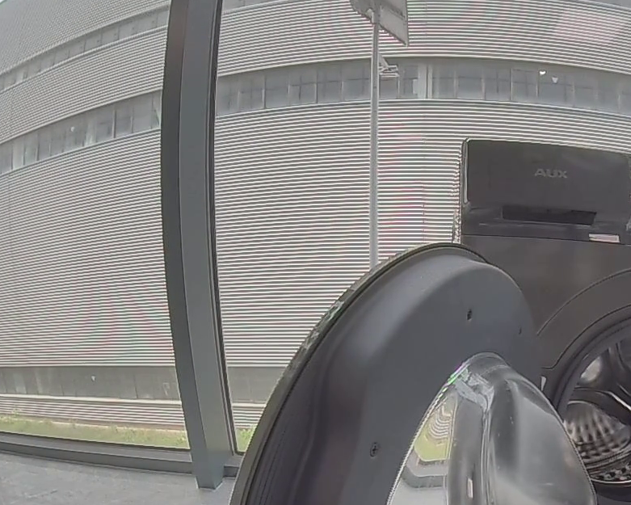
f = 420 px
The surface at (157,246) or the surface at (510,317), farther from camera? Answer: surface at (157,246)
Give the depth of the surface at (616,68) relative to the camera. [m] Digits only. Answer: 1.03
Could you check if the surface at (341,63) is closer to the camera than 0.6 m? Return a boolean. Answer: false
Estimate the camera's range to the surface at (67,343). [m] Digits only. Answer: 1.55
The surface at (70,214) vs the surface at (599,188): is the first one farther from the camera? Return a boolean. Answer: true
